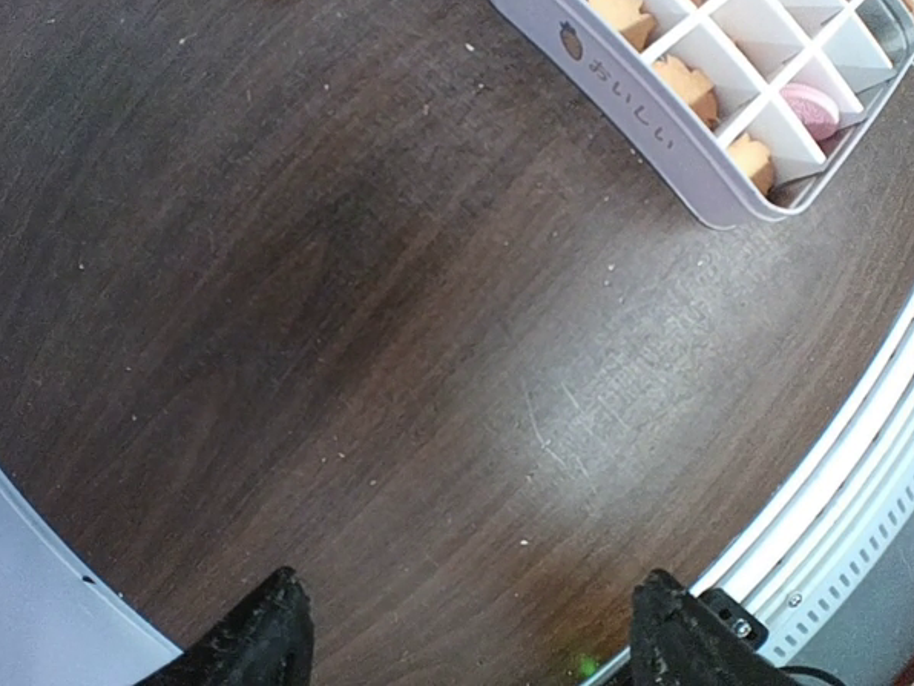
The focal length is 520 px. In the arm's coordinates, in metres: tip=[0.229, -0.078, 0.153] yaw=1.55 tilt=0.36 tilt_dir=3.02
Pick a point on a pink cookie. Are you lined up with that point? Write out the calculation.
Pink cookie: pixel (815, 109)
Where the gripper would land: (460, 427)
Error right in the picture ≈ 0.168 m
Error up in the picture ≈ 0.154 m
Picture right, in the arm's axes = (cos(yaw), sin(yaw)) = (cos(1.55), sin(1.55)) = (0.021, 1.000)
Picture up, in the arm's axes = (-sin(yaw), cos(yaw)) = (-1.000, 0.021)
Move = error right · picture right + error up · picture up = 0.168 · (0.021, 1.000) + 0.154 · (-1.000, 0.021) = (-0.150, 0.171) m
New position = tip + move = (0.229, -0.078) + (-0.150, 0.171) = (0.079, 0.093) m
Distance to move = √((-0.150)² + 0.171²) = 0.227 m
Lined up (within 0.02 m)? 0.227 ≥ 0.02, so no
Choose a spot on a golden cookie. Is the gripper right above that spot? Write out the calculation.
Golden cookie: pixel (621, 9)
Where the gripper would land: (460, 427)
Error right in the picture ≈ 0.072 m
Error up in the picture ≈ 0.192 m
Picture right, in the arm's axes = (cos(yaw), sin(yaw)) = (cos(1.55), sin(1.55)) = (0.021, 1.000)
Picture up, in the arm's axes = (-sin(yaw), cos(yaw)) = (-1.000, 0.021)
Move = error right · picture right + error up · picture up = 0.072 · (0.021, 1.000) + 0.192 · (-1.000, 0.021) = (-0.190, 0.076) m
New position = tip + move = (0.229, -0.078) + (-0.190, 0.076) = (0.039, -0.002) m
Distance to move = √((-0.190)² + 0.076²) = 0.205 m
Lined up (within 0.02 m)? 0.205 ≥ 0.02, so no
